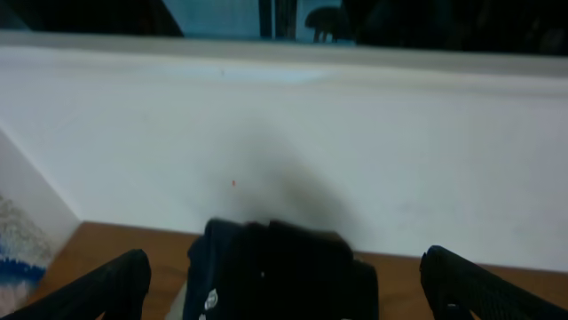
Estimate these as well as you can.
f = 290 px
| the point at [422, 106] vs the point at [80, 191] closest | The point at [422, 106] |
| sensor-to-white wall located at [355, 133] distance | 377 millimeters |
